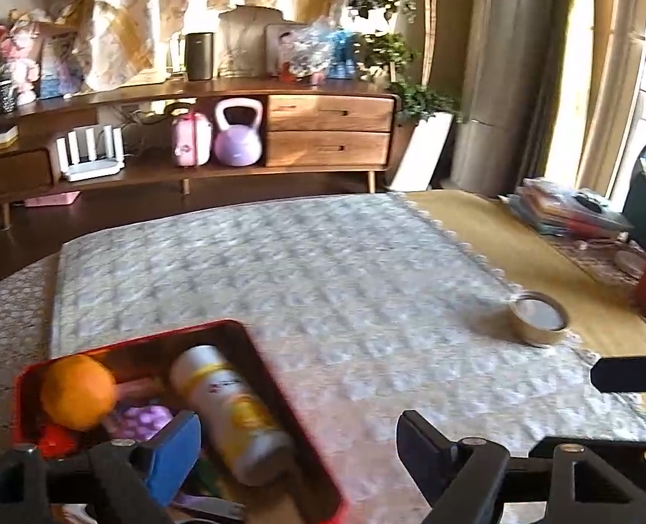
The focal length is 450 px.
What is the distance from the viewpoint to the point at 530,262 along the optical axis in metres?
0.596

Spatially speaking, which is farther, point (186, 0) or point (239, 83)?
point (239, 83)

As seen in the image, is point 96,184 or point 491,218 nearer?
point 491,218

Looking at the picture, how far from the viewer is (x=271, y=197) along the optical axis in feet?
5.819

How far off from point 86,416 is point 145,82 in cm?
169.7

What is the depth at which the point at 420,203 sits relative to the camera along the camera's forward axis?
716 millimetres

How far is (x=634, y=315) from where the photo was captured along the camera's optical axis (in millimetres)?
507

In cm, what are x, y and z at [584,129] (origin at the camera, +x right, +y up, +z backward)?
(110.5, 59.0, -161.5)

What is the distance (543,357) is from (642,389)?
0.247 meters

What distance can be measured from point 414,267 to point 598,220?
0.398 metres

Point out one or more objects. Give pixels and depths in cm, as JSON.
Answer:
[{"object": "pale quilted mat", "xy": [334, 285], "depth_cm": 49.6}, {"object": "white bottle", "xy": [232, 416], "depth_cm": 26.6}]

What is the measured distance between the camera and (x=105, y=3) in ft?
4.315

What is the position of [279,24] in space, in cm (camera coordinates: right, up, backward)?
(-17.1, 101.2, -170.6)

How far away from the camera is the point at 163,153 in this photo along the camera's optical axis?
1750 mm

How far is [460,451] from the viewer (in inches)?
3.77

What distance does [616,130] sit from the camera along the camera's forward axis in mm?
1556

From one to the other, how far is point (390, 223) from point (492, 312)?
0.217 metres

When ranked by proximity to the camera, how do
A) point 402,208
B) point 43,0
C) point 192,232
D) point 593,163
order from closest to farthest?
point 192,232
point 402,208
point 43,0
point 593,163
